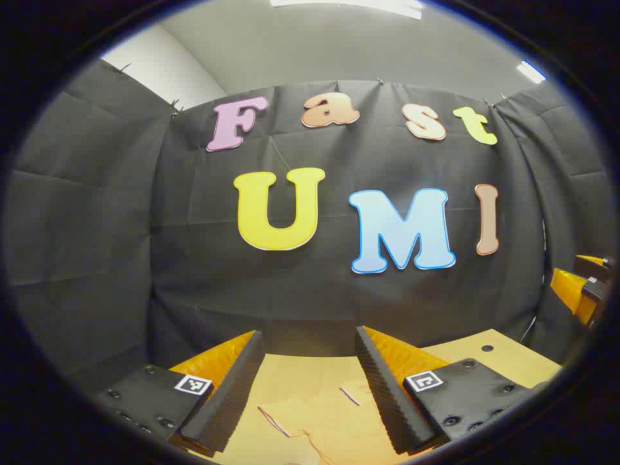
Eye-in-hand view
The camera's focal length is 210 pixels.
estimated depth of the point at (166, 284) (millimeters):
780
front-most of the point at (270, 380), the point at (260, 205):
point at (270, 380)
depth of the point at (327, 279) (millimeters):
717
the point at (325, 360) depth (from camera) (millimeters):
641
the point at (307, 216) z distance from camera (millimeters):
774
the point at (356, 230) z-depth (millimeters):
739
